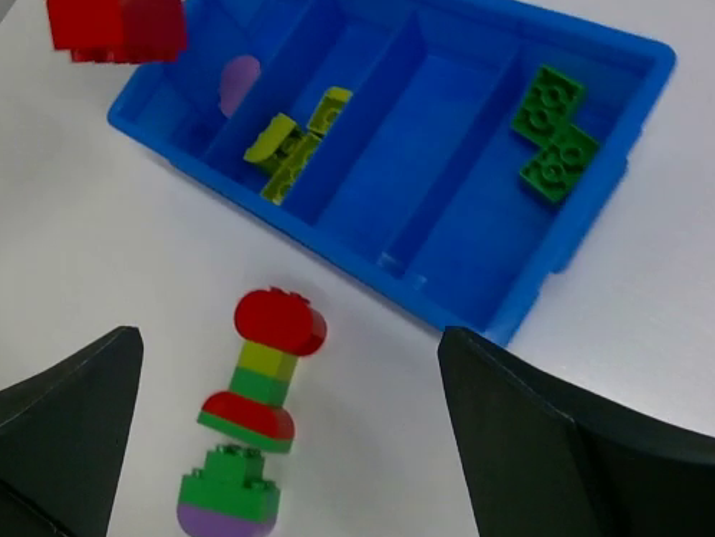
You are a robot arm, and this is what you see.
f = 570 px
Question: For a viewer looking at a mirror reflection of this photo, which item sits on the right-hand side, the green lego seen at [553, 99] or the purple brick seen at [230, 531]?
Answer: the purple brick

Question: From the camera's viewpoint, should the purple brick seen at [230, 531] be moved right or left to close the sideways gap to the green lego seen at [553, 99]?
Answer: right

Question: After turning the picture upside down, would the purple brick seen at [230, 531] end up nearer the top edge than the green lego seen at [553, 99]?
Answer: yes

